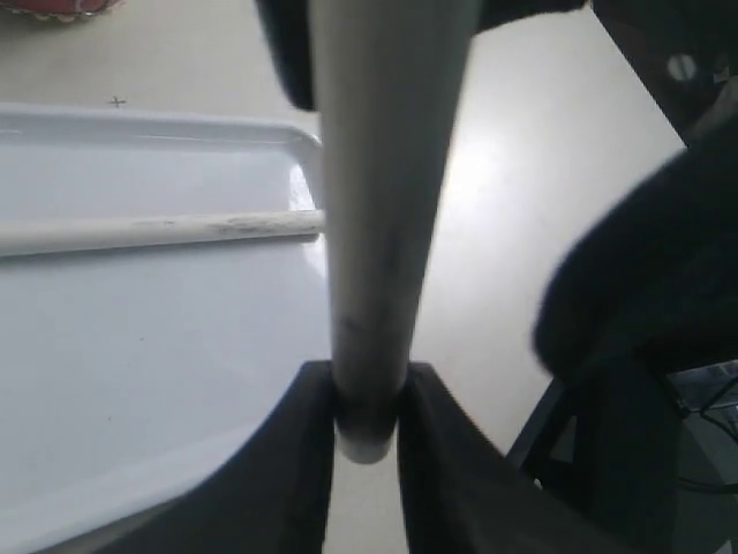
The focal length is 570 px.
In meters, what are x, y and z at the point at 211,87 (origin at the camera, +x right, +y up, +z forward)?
(-0.097, 0.103, 0.358)

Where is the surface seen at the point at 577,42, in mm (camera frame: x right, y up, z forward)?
(264, 263, 719)

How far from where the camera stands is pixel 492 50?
0.586m

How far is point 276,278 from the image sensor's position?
32.7cm

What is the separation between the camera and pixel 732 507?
490mm

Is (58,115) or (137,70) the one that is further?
(137,70)

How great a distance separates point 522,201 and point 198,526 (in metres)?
0.478

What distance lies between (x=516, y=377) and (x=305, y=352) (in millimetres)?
173

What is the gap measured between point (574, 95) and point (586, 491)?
434 mm

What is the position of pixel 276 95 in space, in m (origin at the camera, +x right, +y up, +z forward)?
(-0.061, 0.106, 0.386)

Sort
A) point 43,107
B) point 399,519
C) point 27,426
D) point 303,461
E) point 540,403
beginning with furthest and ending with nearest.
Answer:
point 540,403 > point 399,519 > point 43,107 > point 27,426 > point 303,461

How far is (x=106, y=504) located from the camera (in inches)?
9.28

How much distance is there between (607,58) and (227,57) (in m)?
0.569

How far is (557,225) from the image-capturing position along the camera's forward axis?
0.522 metres

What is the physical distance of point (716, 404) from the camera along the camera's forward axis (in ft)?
1.491

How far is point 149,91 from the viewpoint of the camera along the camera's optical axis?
331 millimetres

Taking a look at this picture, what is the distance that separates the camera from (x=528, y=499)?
71mm

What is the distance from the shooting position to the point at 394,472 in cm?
32.4

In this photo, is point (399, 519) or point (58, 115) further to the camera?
point (399, 519)

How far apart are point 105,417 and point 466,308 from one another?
0.810ft

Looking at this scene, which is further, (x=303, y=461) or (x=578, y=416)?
(x=578, y=416)

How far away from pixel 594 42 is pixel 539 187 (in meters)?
0.338

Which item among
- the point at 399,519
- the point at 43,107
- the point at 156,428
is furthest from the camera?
the point at 399,519
